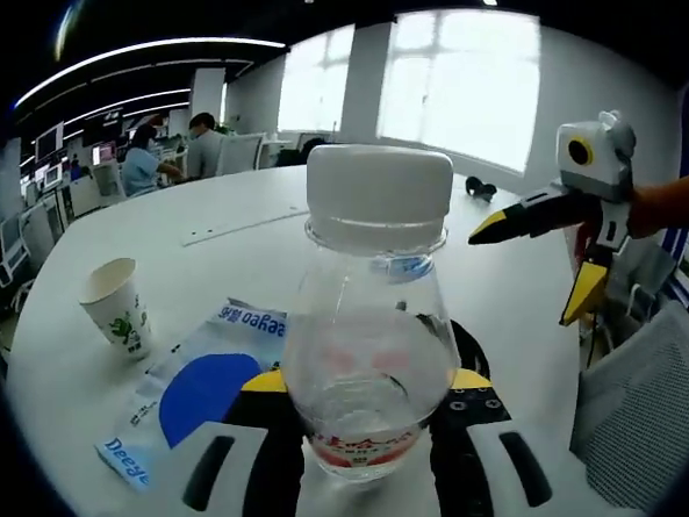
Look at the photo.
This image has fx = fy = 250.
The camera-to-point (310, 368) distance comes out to 63 millimetres.
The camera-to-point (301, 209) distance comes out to 543 millimetres.
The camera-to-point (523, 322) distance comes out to 259 millimetres.
